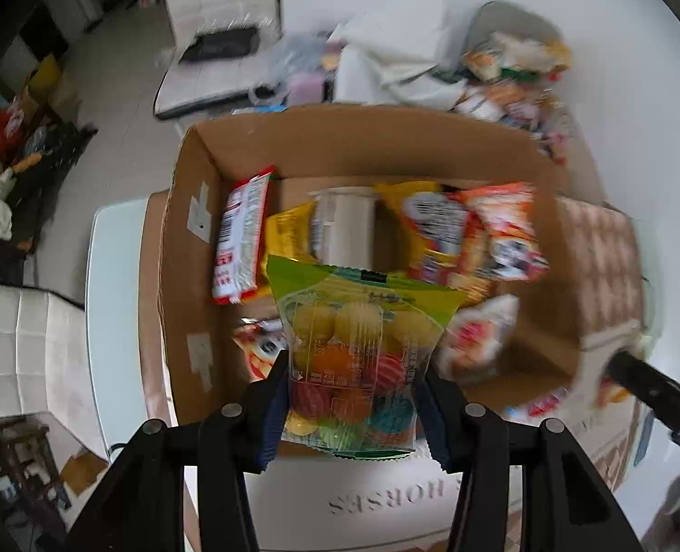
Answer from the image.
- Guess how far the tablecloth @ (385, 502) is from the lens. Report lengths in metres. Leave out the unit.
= 0.246
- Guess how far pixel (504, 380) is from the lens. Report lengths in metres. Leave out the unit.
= 0.239
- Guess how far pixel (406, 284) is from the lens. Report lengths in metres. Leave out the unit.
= 0.096
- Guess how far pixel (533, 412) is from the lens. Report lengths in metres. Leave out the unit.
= 0.275
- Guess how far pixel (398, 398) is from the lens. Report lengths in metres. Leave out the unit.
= 0.094
